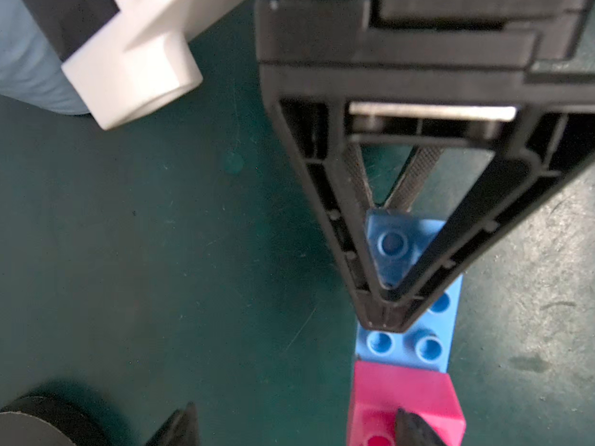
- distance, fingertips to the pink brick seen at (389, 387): 3.1 cm
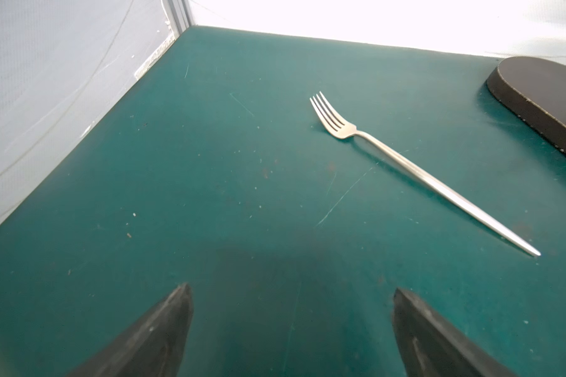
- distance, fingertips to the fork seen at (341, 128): 17.6 cm
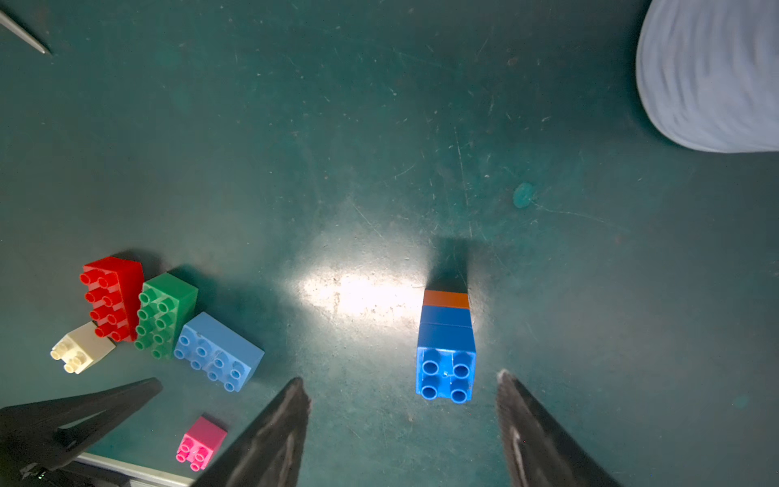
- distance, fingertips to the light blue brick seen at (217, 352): 20.2 cm
